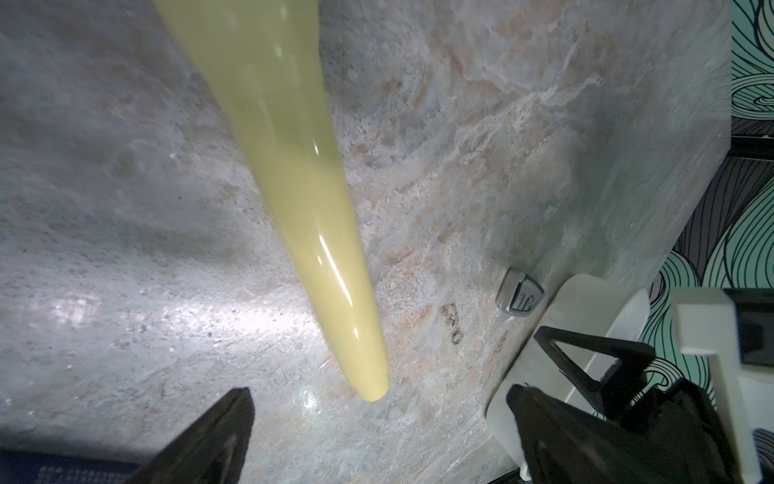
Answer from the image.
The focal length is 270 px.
### Give me the side offset to the yellow cylinder at [292, 168], measured from the fingertips.
left 1.3 inches

### In gripper-forward terms, how far away is the car key at [520, 295] from the tips?
5.8 inches

### Which way is the car key at [520, 295] from the fingertips, left or right, and how far?
right 5.2 inches

### Approach-axis distance from fingertips to the yellow cylinder at [292, 168], please.
1.4 inches

### I'd like to know the vertical offset, gripper frame, from my fingers' line to the yellow cylinder at [292, 168].
up 2.7 inches

